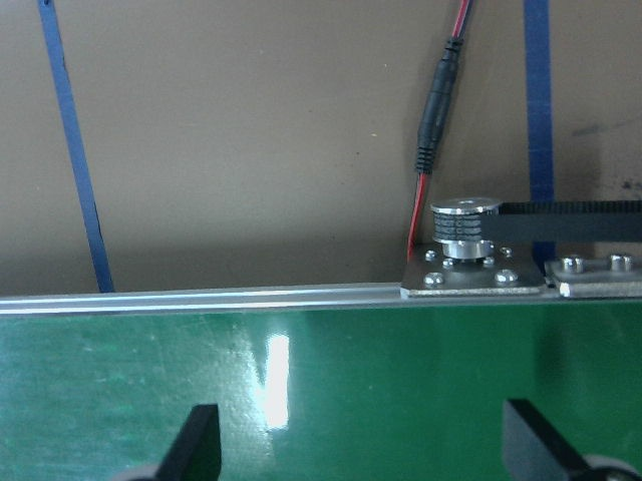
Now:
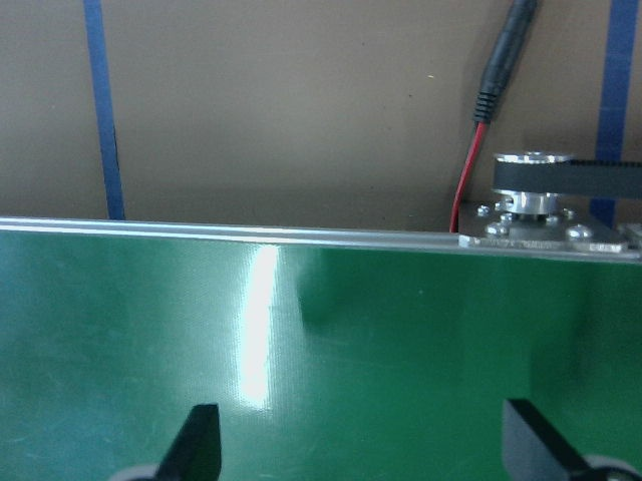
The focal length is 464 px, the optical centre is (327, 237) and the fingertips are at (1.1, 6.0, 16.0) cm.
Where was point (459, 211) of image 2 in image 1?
[412, 256]
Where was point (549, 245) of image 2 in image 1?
[478, 291]
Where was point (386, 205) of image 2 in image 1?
[348, 253]
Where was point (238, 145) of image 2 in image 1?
[208, 210]
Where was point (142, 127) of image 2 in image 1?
[121, 201]
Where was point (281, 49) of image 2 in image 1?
[238, 121]
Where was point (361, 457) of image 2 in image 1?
out of view
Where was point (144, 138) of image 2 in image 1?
[123, 211]
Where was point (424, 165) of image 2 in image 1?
[377, 215]
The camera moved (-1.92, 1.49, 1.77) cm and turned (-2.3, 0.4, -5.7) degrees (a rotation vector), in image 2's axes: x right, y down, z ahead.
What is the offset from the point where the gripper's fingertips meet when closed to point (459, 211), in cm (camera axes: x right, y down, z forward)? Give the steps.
In image 1: (412, 256)
Lens distortion: small
Corrected for the turn = (412, 256) rotated by (2.3, -0.4, 5.7) degrees = (407, 246)
Shift in x = 407 - 459 = -52 px
Pixels from centre = 407 - 327 = 80 px
Depth = (focal length · move right - pixels from centre · move ahead) / shift = (464 · (-1.92) - 80 · 1.77) / (-52) = (-890.88 - 141.6) / (-52) = -1032.48 / (-52) = 19.9 cm
Right of the camera = (x - centre x) · depth / focal length = (459 - 327) · 19.9 / 464 = 5.7 cm
Down from the camera = (y - centre y) · depth / focal length = (211 - 237) · 19.9 / 464 = -1.1 cm
Offset = (right, down, depth) - fingertips = (5.7, -1.1, 19.9) - (1.1, 6.0, 16.0) = (4.6, -7.1, 3.9) cm
Between the fingers? no
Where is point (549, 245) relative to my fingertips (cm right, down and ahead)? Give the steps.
In image 1: (478, 291)
Lens distortion: small
Corrected for the turn = (478, 291) rotated by (2.3, -0.4, 5.7) degrees = (469, 287)
Shift in x = 469 - 549 = -80 px
Pixels from centre = 469 - 327 = 142 px
Depth = (focal length · move right - pixels from centre · move ahead) / shift = (464 · (-1.92) - 142 · 1.77) / (-80) = (-890.88 - 251.34) / (-80) = -1142.22 / (-80) = 14.3 cm
Right of the camera = (x - centre x) · depth / focal length = (549 - 327) · 14.3 / 464 = 6.8 cm
Down from the camera = (y - centre y) · depth / focal length = (245 - 237) · 14.3 / 464 = 0.2 cm
Offset = (right, down, depth) - fingertips = (6.8, 0.2, 14.3) - (1.1, 6.0, 16.0) = (5.7, -5.8, -1.7) cm
Between the fingers? no
